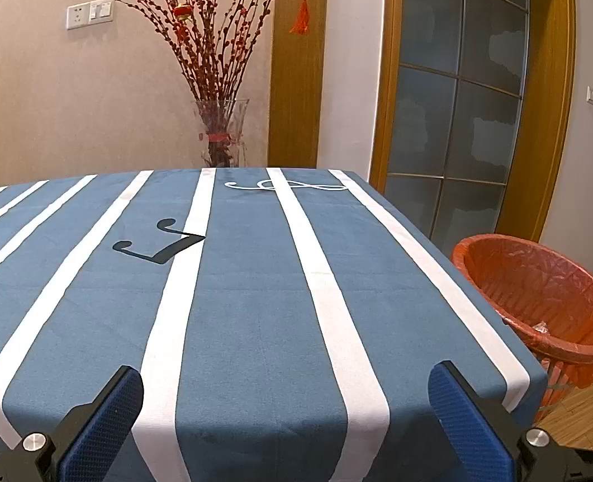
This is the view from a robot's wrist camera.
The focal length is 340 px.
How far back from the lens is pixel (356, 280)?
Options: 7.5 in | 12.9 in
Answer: 12.9 in
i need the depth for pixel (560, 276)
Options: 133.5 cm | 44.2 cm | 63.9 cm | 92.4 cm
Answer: 44.2 cm
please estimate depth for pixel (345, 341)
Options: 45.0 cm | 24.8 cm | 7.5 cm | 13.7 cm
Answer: 24.8 cm
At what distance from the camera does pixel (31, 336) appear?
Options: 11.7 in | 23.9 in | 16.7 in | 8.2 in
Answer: 8.2 in
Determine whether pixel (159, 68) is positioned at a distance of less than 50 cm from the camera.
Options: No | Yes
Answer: No
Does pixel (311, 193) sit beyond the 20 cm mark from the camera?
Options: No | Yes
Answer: Yes
